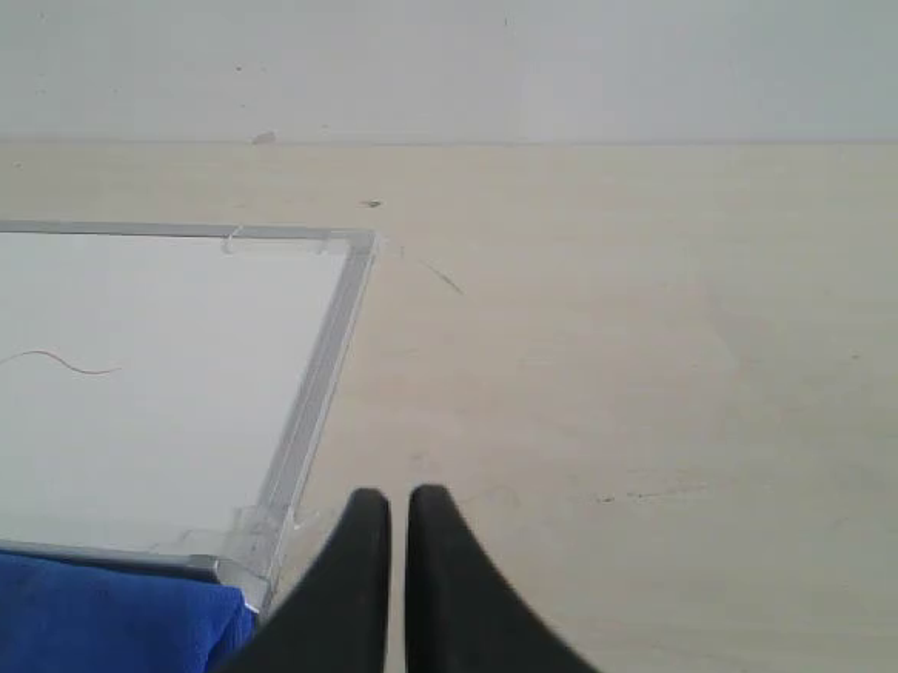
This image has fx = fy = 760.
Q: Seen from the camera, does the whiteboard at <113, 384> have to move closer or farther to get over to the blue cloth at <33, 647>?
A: Closer.
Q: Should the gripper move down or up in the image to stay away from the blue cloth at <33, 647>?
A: Up.
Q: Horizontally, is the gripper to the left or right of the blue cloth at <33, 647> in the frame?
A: Right.
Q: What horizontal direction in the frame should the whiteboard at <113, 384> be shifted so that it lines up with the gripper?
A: Right.
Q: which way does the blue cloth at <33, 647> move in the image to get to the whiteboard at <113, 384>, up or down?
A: Up.
